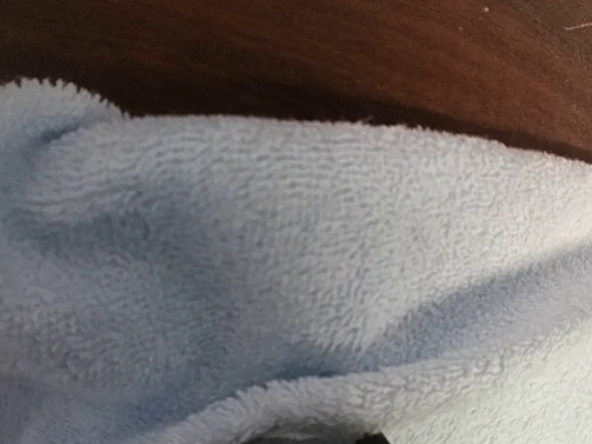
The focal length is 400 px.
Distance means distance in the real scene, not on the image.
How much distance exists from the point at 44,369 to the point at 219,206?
5.5cm

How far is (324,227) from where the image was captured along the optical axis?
8.8 cm

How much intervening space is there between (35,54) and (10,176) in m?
0.032

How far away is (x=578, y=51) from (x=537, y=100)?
35 millimetres

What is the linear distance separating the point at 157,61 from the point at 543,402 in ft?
0.492

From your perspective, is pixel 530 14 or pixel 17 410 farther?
pixel 530 14

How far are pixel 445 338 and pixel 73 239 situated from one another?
9.1 centimetres

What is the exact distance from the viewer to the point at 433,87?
0.097 meters

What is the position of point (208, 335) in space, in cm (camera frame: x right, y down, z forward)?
(-1.9, 2.5, 8.4)

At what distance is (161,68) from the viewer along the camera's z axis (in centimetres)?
8.4

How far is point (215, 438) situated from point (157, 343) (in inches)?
0.96

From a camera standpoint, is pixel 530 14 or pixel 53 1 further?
pixel 530 14

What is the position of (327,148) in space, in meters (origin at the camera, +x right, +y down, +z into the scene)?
(0.007, -0.016, 0.087)

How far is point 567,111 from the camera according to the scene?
0.108 m

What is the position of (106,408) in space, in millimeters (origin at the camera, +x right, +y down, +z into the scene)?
(-43, 42, 76)

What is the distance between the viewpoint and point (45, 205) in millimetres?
72

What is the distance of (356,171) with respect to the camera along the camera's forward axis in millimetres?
89

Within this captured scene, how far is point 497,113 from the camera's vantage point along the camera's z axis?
10.2 cm

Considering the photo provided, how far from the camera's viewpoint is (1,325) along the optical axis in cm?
6.7

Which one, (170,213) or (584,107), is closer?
(170,213)

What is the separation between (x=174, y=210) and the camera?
80 mm
